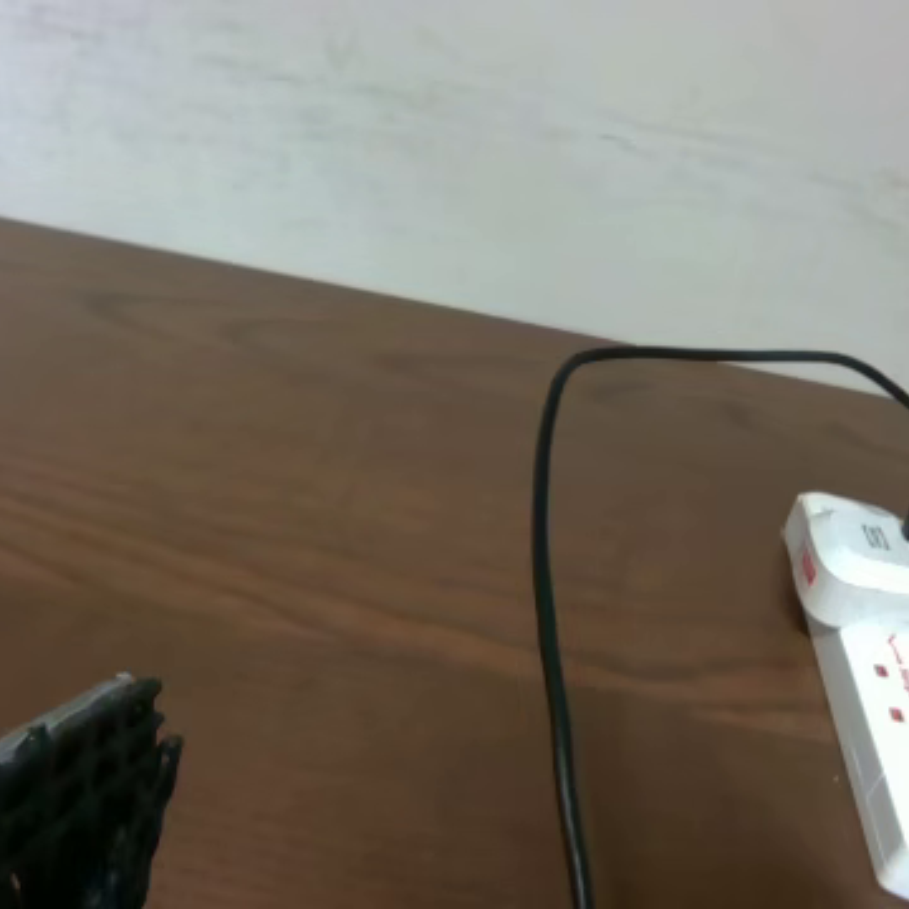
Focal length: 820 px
How far do I shift left or right to line up with the white adapter at <885, 584>?
Answer:
0.14 meters to the right
